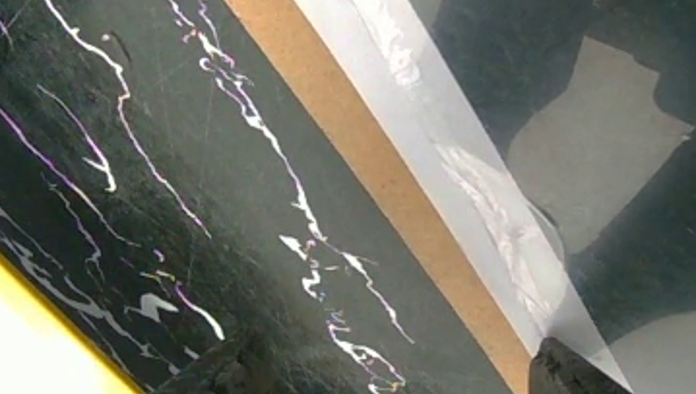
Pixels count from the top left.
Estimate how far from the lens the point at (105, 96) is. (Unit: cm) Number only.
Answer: 16.4
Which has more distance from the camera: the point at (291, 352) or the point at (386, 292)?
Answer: point at (291, 352)
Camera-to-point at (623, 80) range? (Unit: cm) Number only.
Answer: 10.1
